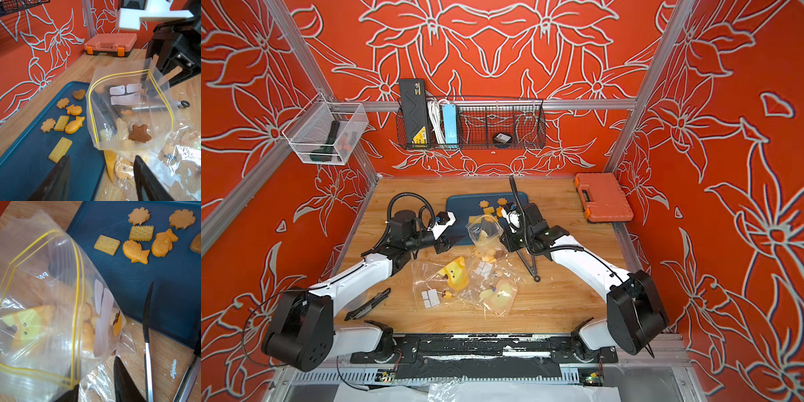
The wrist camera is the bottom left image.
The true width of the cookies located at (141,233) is 0.034 meters.
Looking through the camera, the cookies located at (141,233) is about 0.247 meters away.
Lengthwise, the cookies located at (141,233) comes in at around 0.048 meters.
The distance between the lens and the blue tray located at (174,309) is 0.204 meters.
